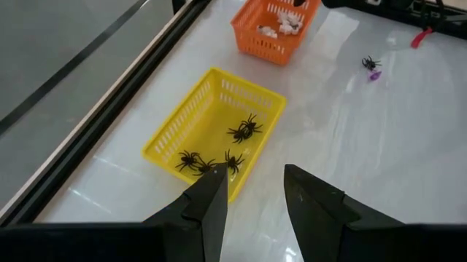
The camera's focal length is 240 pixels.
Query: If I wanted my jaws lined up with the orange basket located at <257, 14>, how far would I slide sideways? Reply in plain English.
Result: The left/right gap between the gripper fingers and the orange basket located at <257, 14> measures 3.0 centimetres right.
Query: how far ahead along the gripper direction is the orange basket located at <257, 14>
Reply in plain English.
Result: Looking down the gripper's axis, the fingertips are behind the orange basket located at <257, 14> by 40.1 centimetres.
